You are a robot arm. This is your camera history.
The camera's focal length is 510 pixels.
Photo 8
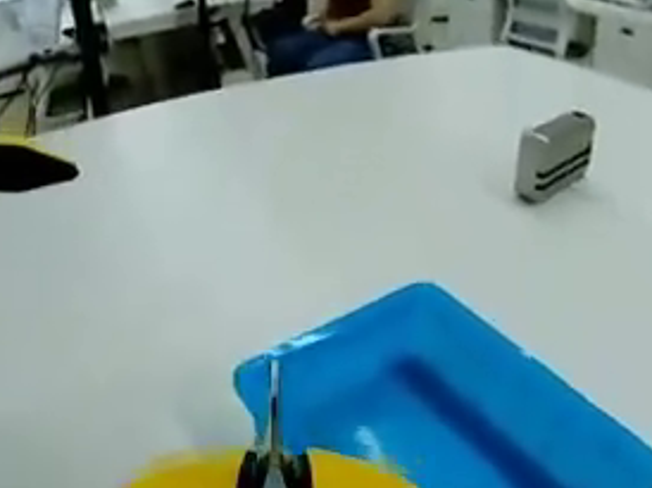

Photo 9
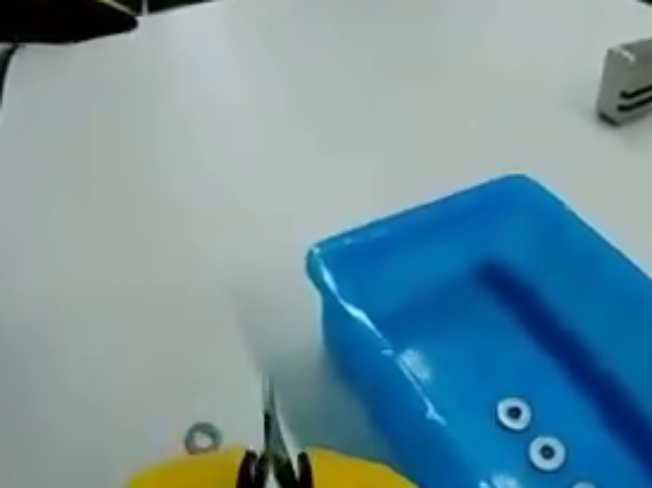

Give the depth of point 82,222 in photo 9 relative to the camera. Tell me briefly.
Approximately 0.29 meters.
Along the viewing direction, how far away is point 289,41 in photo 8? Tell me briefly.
Estimated at 2.07 meters.
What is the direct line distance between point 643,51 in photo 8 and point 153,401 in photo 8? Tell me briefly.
Looks like 2.57 meters.
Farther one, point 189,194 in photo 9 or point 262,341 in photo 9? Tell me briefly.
Point 189,194 in photo 9.
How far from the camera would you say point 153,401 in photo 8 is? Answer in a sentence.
It's about 0.27 meters away.
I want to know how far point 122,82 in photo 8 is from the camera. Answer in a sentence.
The depth is 2.43 meters.
